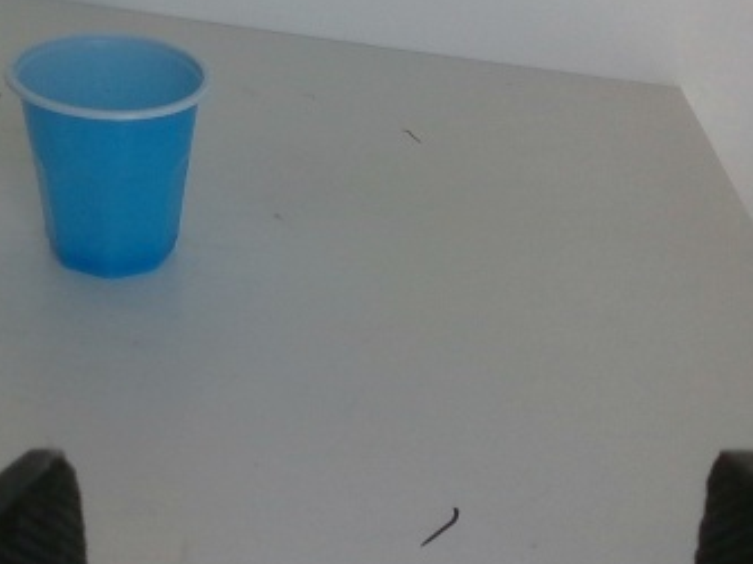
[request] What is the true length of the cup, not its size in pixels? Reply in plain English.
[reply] Best guess, 0.092 m.
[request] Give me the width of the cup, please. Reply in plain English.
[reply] Around 0.058 m across.
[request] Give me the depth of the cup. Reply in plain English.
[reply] It's 0.398 m away.
